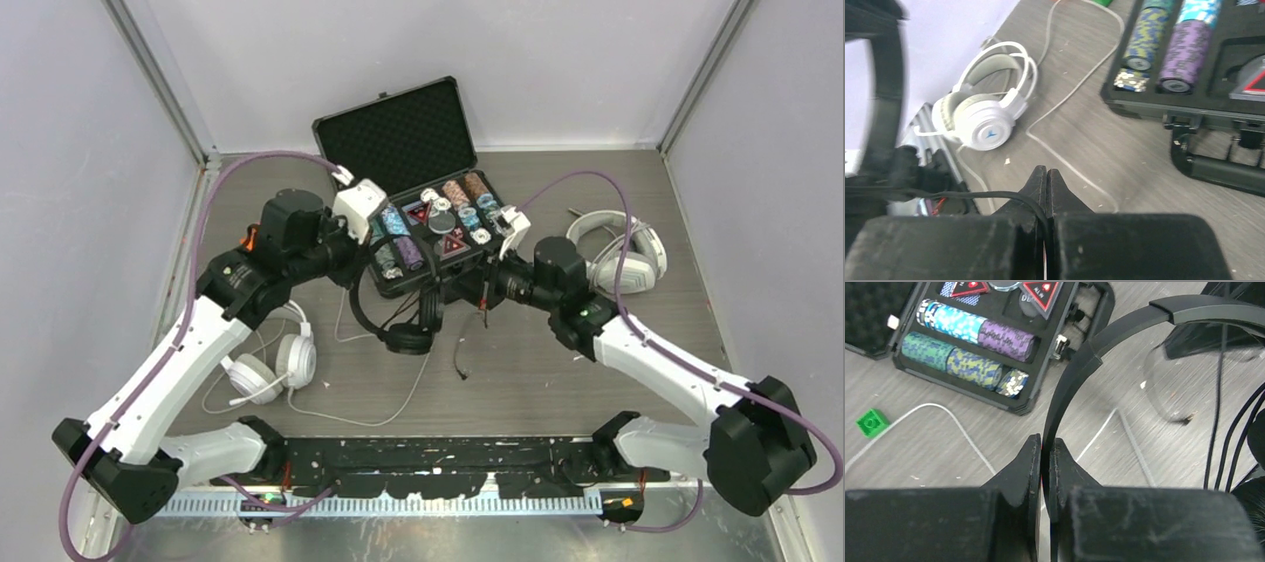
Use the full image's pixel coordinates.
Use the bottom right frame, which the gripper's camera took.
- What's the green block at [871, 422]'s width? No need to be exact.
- 0.04 m.
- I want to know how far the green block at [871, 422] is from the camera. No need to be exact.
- 0.42 m.
